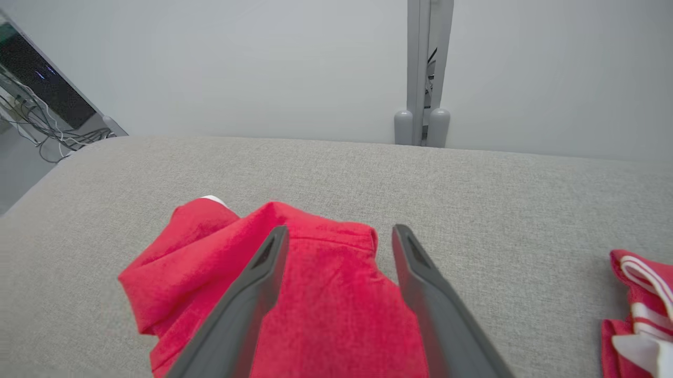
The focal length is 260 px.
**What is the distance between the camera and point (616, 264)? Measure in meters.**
Approx. 0.161 meters.

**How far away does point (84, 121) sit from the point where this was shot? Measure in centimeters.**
Approx. 129.7 centimeters.

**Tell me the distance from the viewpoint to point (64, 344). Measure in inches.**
Approx. 8.2 inches.

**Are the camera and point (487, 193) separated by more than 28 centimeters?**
No.

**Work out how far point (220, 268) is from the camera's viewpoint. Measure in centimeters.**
Approx. 13.0 centimeters.

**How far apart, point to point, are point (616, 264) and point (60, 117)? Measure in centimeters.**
Approx. 191.1 centimeters.

